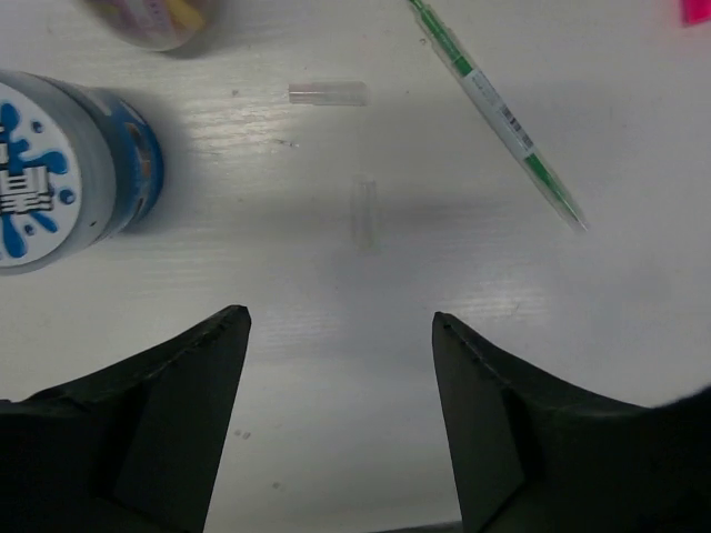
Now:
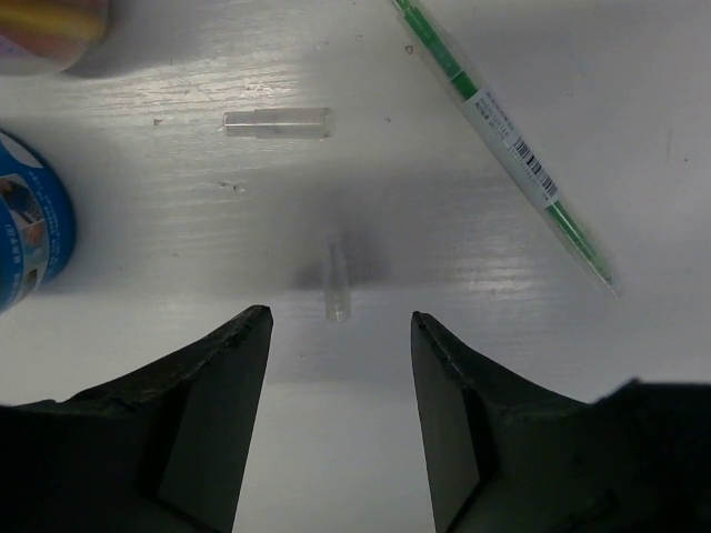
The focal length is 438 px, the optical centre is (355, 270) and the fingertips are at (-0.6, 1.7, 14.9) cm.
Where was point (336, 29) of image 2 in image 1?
[370, 26]
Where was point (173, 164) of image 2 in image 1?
[245, 125]
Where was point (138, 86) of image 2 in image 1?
[223, 65]
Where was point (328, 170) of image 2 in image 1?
[363, 130]
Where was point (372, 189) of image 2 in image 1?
[396, 145]
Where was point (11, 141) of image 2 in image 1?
[124, 104]
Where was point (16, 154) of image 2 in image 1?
[130, 112]
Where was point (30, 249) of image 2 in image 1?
[143, 179]
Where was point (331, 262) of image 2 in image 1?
[364, 200]
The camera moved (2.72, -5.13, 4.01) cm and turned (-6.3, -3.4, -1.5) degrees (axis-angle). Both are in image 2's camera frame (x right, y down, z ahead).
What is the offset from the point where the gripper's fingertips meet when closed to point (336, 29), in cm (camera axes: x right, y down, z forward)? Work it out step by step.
In image 1: (370, 26)
Lens distortion: small
Without the rotation = (370, 26) rotated by (6.3, 3.4, 1.5) degrees = (406, -42)
Shift in y = -42 - 29 = -71 px
Pixels from centre = -42 - 270 = -312 px
Depth = (focal length * move down - pixels from centre * move ahead) / shift = (438 * (-5.13) - (-312) * 4.01) / (-71) = (-2246.94 - (-1251.12)) / (-71) = -995.82 / (-71) = 14.0 cm
Right of the camera = (x - centre x) * depth / focal length = (336 - 355) * 14.0 / 438 = -0.6 cm
Down from the camera = (y - centre y) * depth / focal length = (29 - 270) * 14.0 / 438 = -7.7 cm
Offset = (right, down, depth) - fingertips = (-0.6, -7.7, 14.0) - (-0.6, 1.7, 14.9) = (0.0, -9.4, -0.9) cm
Between the fingers? no
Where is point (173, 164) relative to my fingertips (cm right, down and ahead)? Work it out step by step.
In image 1: (245, 125)
Lens distortion: small
Without the rotation = (245, 125) rotated by (6.3, 3.4, 1.5) degrees = (273, 69)
Shift in x = 273 - 173 = 100 px
Pixels from centre = 273 - 355 = -82 px
Depth = (focal length * move right - pixels from centre * move ahead) / shift = (438 * 2.72 - (-82) * 4.01) / 100 = (1191.36 - (-328.82)) / 100 = 1520.18 / 100 = 15.2 cm
Right of the camera = (x - centre x) * depth / focal length = (173 - 355) * 15.2 / 438 = -6.3 cm
Down from the camera = (y - centre y) * depth / focal length = (164 - 270) * 15.2 / 438 = -3.7 cm
Offset = (right, down, depth) - fingertips = (-6.3, -3.7, 15.2) - (-0.6, 1.7, 14.9) = (-5.7, -5.4, 0.3) cm
Between the fingers? no
